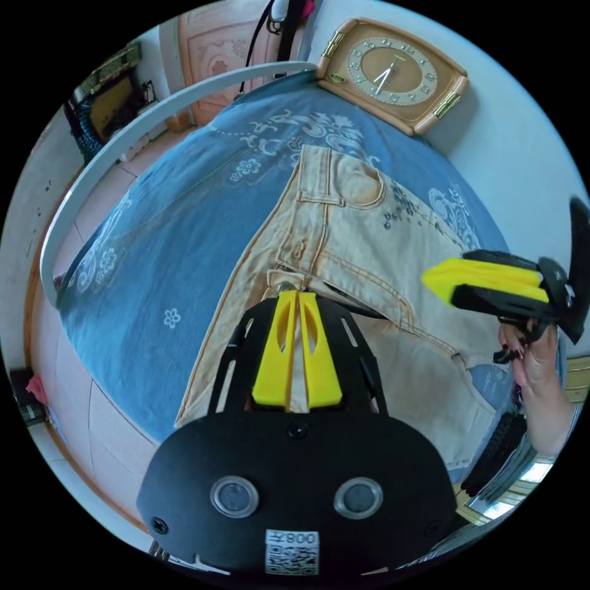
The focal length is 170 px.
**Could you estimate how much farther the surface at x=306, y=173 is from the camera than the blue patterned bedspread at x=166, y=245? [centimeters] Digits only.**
3.7

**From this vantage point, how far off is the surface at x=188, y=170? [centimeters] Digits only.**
23.8

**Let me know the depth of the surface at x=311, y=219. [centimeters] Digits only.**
25.4

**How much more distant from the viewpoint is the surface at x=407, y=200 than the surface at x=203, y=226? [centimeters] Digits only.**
4.9

